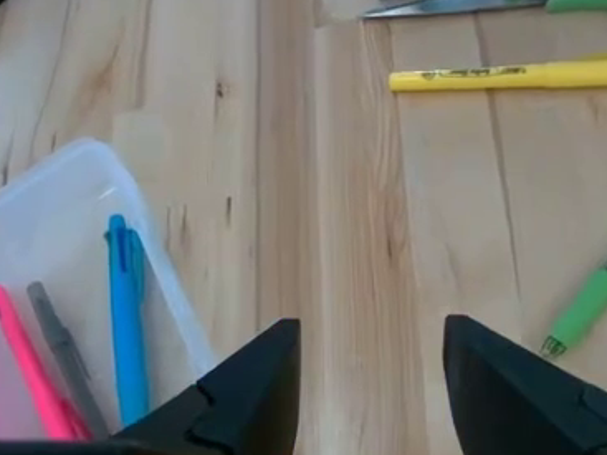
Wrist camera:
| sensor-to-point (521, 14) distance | 272 millimeters. |
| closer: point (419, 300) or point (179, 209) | Point (419, 300). |
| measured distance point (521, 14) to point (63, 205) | 266 millimeters. |
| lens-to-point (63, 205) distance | 305 millimeters. |
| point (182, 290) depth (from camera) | 276 millimeters. |
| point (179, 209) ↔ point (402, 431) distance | 165 millimeters. |
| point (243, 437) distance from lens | 61 millimeters. |
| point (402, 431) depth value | 218 millimeters. |
